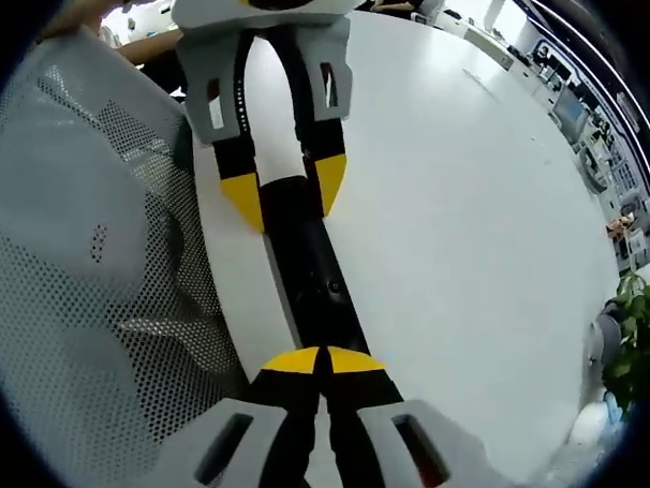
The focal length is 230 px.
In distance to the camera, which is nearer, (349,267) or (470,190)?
(349,267)

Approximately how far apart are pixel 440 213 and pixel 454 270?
0.051 m

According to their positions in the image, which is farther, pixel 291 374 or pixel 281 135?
pixel 281 135

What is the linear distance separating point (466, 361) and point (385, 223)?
132 millimetres

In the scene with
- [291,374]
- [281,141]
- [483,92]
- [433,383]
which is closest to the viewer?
[291,374]

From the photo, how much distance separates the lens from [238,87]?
0.086 m

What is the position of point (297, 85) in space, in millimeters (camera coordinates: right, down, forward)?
(-15, -87, 101)

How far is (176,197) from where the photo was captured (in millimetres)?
163

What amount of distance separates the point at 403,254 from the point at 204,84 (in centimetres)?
16.6

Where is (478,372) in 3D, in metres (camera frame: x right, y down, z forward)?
(0.129, 0.107, 0.134)

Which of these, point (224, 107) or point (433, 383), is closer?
point (224, 107)

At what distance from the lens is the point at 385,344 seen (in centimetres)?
13.8

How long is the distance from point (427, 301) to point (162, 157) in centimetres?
26.1

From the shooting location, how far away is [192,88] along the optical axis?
7.4 cm

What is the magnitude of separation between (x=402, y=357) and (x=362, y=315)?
4.3 centimetres

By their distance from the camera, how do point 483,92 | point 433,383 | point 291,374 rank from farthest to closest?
point 483,92, point 433,383, point 291,374

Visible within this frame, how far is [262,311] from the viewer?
0.138 metres

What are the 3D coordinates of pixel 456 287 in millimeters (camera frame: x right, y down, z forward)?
(105, 35, 157)

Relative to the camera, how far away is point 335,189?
140 millimetres

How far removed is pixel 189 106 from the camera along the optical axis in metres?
0.080

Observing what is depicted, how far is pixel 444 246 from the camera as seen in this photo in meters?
0.168

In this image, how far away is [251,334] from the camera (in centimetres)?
13.2
